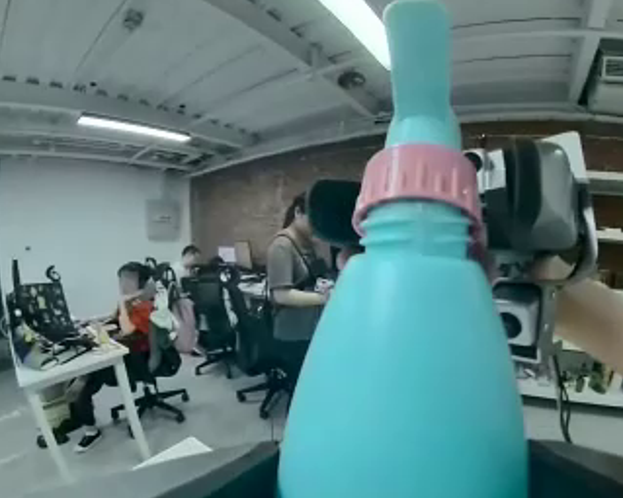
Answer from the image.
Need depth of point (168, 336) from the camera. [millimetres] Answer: 2111 mm
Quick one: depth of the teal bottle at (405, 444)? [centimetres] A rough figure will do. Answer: 5 cm
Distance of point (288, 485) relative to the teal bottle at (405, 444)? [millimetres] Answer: 34 mm
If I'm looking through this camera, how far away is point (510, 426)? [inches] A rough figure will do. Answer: 2 in
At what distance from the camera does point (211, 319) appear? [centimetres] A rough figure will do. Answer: 296 cm
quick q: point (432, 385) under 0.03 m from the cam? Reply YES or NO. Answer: NO
